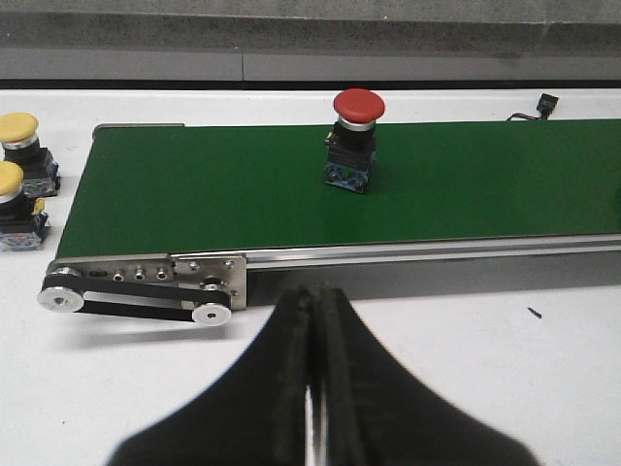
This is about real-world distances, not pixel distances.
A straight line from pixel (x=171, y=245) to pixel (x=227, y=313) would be 6 cm long.
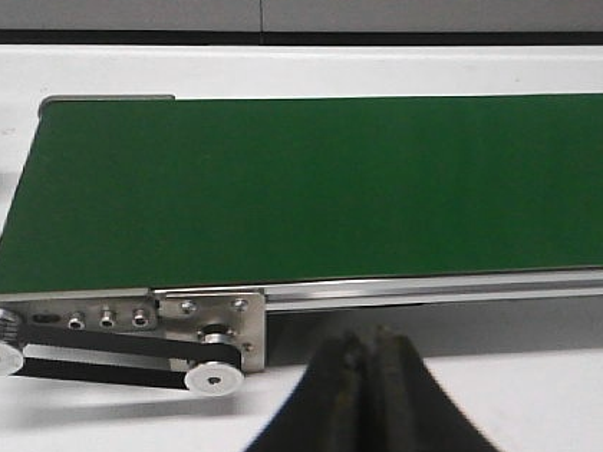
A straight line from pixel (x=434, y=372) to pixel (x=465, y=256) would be 8 cm long.
